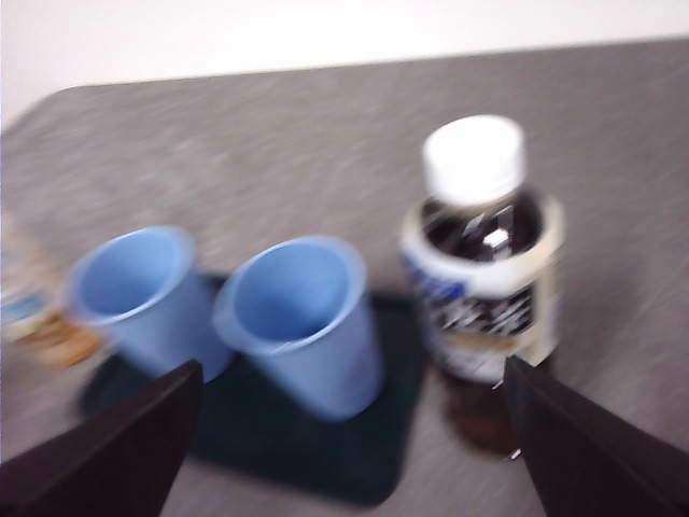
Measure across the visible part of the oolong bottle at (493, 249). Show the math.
Real span: about 6.0 cm
Endpoints: (400, 241), (557, 255)
Apparent span = sqrt((557 - 400)^2 + (255 - 241)^2) = 158 px
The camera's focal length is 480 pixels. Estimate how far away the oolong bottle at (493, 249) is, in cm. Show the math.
Depth = focal length * real span / apparent span = 480 * 6.0 / 158 = 18.2 cm
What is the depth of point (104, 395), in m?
0.39
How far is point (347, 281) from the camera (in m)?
0.29
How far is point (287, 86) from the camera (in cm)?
71.1
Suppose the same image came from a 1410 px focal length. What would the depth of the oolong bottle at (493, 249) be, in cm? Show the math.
Depth = focal length * real span / apparent span = 1410 * 6.0 / 158 = 53.5 cm
